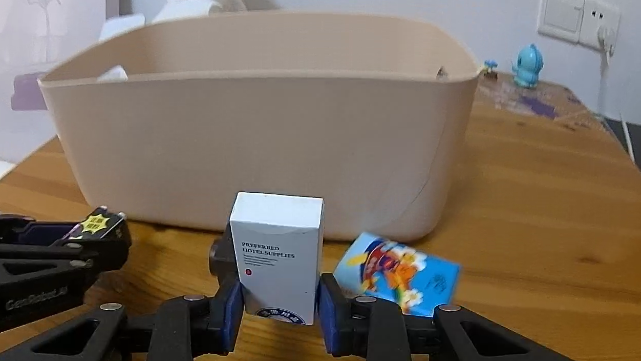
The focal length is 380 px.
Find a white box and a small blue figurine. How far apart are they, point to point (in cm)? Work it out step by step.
White box: at (276, 232), depth ≈ 11.5 cm
Small blue figurine: at (527, 69), depth ≈ 50.4 cm
Gap across the image ≈ 45.6 cm
Depth gap = 50.4 − 11.5 = 38.9 cm
Straight-line distance = √(gap across the image² + depth gap²) = √(45.6² + 38.9²) = 59.9 cm
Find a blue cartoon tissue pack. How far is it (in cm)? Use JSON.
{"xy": [379, 266], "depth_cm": 20.5}
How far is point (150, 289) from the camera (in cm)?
22.8
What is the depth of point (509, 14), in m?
0.515
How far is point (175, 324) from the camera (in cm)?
8.3
